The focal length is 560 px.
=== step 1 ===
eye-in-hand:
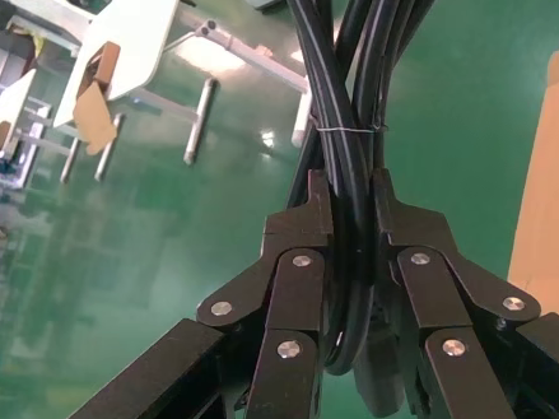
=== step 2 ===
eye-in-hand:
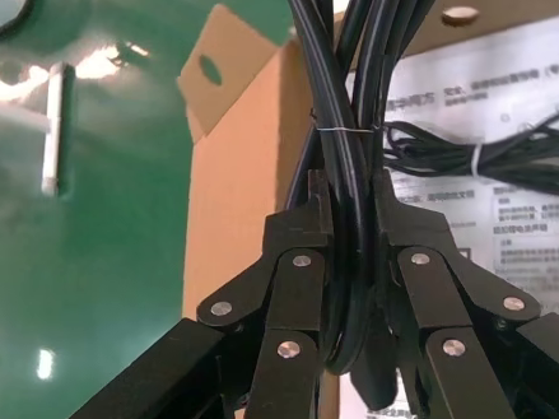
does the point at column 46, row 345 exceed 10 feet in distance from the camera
No.
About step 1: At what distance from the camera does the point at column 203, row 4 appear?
10.1 feet.
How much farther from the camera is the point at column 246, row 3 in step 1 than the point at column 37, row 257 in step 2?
3.0 feet.
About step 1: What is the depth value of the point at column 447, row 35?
5.6 feet.
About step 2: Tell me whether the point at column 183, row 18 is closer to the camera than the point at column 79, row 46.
Yes.
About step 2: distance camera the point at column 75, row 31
6.3 feet.
